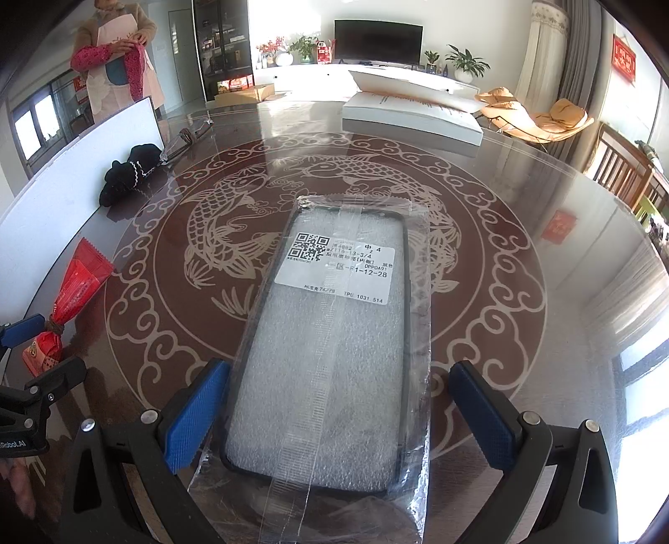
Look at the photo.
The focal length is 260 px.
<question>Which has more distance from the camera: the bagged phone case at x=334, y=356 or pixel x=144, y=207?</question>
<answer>Pixel x=144, y=207</answer>
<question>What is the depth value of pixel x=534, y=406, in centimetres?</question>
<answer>9.7 centimetres</answer>
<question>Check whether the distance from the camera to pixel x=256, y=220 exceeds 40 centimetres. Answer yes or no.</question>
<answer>No</answer>
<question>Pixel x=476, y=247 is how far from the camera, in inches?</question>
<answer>6.4 inches</answer>
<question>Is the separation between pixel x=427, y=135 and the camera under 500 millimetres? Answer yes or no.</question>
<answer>Yes</answer>
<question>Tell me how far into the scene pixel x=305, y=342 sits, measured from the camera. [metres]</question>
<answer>0.110 metres</answer>
